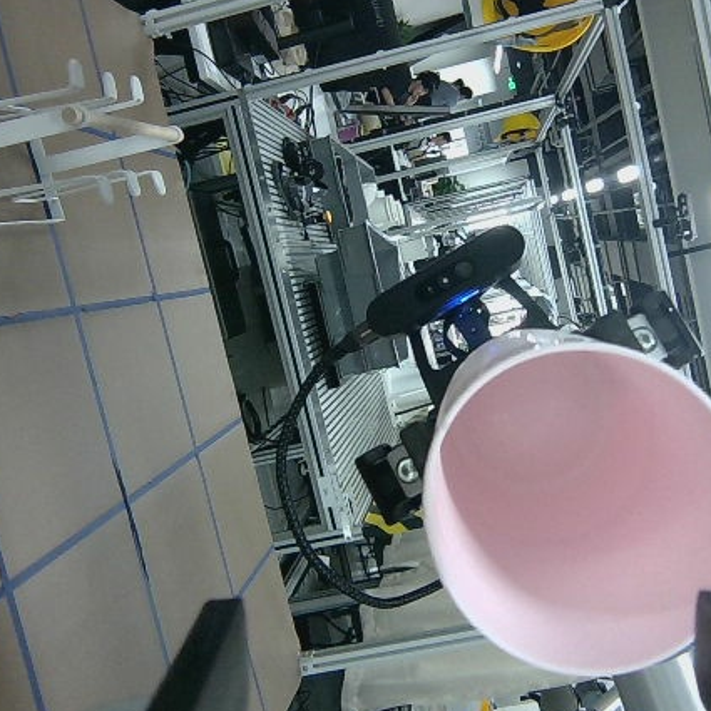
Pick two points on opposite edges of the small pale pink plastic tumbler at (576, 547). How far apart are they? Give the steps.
Physical span ≈ 10.7 cm
Endpoints: (545, 666), (630, 351)
Span in the image = √((630 - 545)² + (666 - 351)²) = 326 px
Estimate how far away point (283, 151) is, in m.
2.24
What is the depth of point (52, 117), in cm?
66.7
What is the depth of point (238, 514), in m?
1.30
